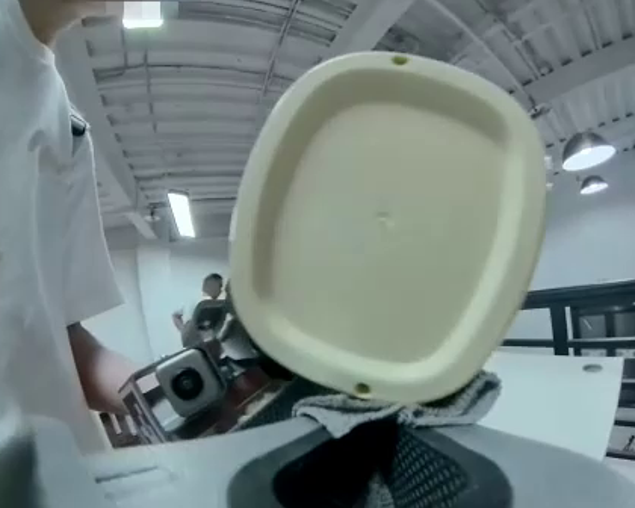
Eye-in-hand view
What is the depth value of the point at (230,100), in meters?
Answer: 2.004
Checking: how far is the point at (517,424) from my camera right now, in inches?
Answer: 10.9
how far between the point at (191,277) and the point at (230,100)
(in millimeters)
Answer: 2904
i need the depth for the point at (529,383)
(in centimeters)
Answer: 39.5
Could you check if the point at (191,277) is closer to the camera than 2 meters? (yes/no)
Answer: No.
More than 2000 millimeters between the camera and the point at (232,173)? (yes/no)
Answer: Yes.
